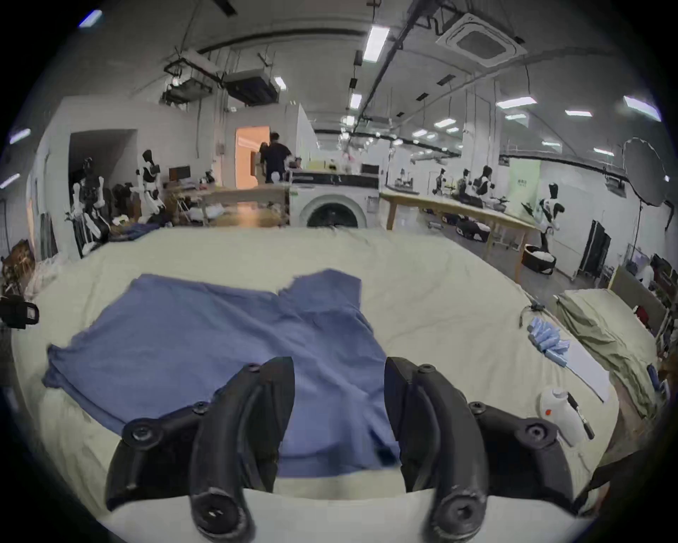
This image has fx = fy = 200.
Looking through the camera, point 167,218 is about 264.4 centimetres away.
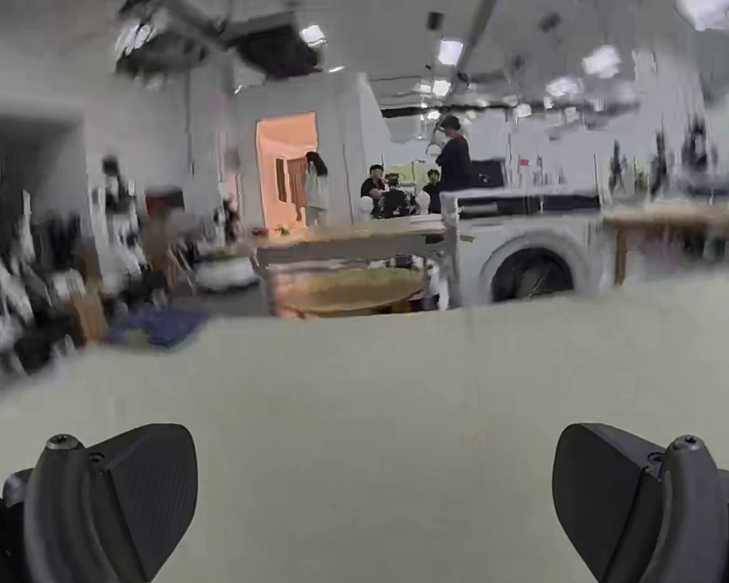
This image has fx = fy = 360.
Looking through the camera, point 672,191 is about 374.6 centimetres away.
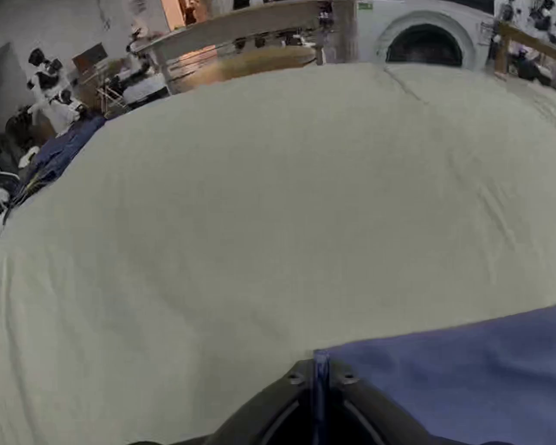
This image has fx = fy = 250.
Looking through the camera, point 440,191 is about 17.4 centimetres away.
